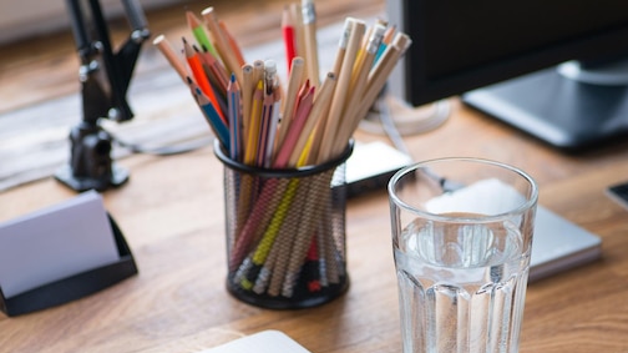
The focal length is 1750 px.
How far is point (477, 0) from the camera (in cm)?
125.3
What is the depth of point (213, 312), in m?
1.116
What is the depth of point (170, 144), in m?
1.362
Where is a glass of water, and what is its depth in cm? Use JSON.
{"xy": [461, 278], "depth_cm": 98.1}
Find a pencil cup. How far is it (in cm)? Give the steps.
Location: (285, 232)
Opposite edges: (279, 170), (293, 308)
Span in pixels = √((293 − 279)² + (308 − 170)²) = 139 px
True span ≈ 8.7 cm
Depth = focal length × true span / span in pixels = 1750 × 8.7 / 139 = 109.5 cm
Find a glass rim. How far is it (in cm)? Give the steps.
Location: (469, 216)
Opposite edges: (388, 186), (538, 193)
Span in pixels = √((538 − 388)² + (193 − 186)²) = 150 px
True span ≈ 8.4 cm
Depth = focal length × true span / span in pixels = 1750 × 8.4 / 150 = 98.0 cm
